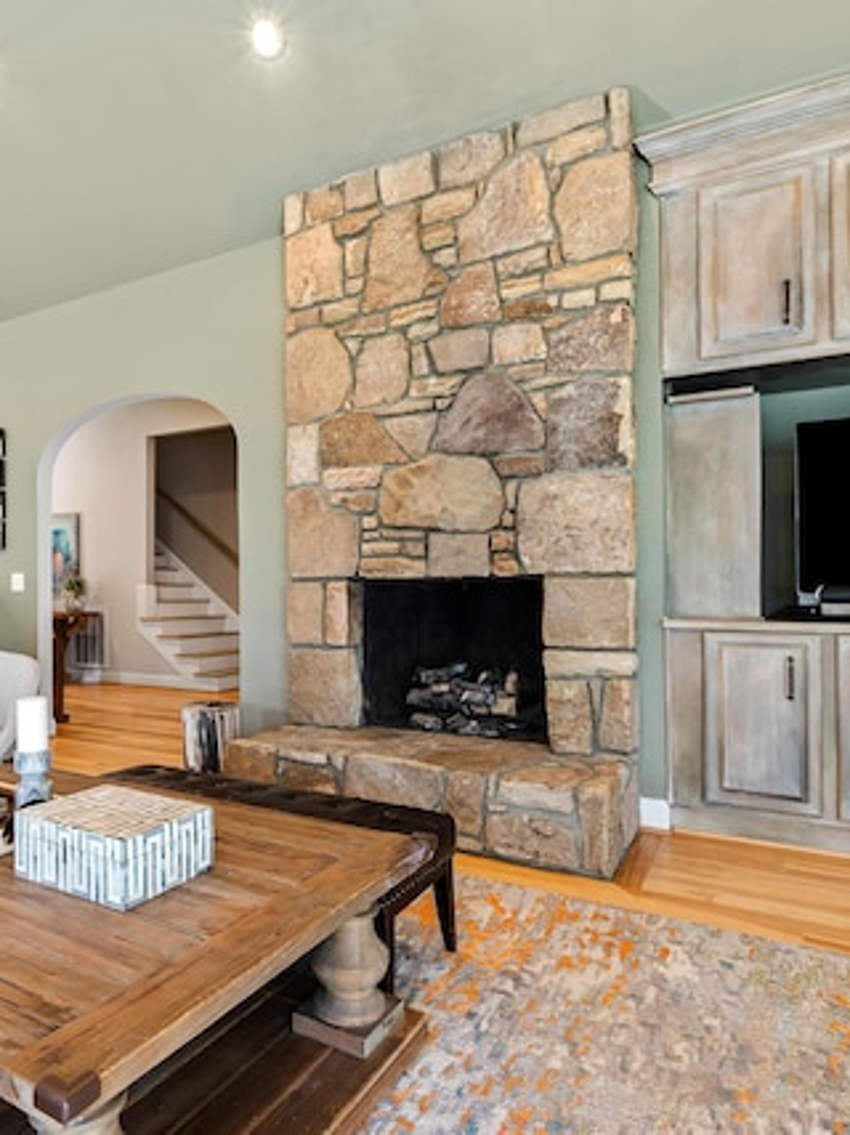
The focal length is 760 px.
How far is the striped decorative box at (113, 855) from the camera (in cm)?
144.4
